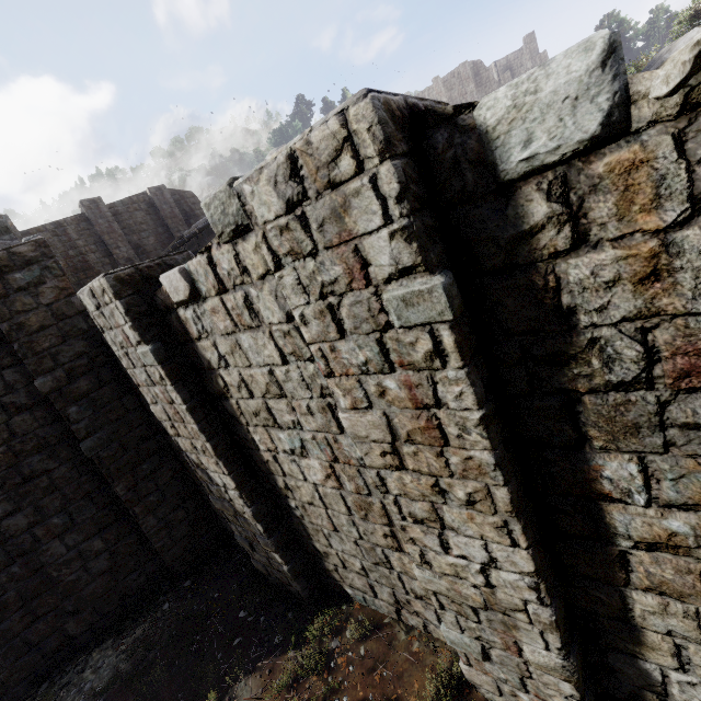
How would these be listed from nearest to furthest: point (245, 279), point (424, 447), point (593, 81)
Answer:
1. point (593, 81)
2. point (424, 447)
3. point (245, 279)

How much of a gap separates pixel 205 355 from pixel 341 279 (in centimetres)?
314

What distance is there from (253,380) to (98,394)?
460 centimetres

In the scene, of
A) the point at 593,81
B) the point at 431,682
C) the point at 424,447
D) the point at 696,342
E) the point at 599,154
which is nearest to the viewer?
the point at 593,81

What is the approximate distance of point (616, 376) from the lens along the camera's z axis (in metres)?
2.18

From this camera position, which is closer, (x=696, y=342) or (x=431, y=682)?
(x=696, y=342)

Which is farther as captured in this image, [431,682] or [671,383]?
[431,682]

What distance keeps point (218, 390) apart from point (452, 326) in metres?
3.98

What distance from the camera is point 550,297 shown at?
2.17m

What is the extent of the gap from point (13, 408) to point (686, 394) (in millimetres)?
9372

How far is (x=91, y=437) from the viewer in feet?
22.9

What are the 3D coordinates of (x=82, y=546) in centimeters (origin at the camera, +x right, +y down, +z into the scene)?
(-549, 401, 719)

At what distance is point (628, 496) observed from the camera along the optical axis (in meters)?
2.51

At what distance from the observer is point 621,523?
2639 mm

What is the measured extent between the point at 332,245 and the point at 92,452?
7.34 meters

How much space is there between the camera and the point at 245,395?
4.79m

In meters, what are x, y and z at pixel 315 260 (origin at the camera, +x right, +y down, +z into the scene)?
(-0.25, -0.65, 2.50)

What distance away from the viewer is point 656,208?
1730 mm

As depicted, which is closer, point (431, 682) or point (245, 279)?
point (245, 279)

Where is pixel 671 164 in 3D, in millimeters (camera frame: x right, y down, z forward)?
(1498, -865, 1634)

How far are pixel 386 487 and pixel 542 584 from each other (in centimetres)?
145

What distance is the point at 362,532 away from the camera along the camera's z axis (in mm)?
4832

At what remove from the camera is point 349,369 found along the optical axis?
112 inches
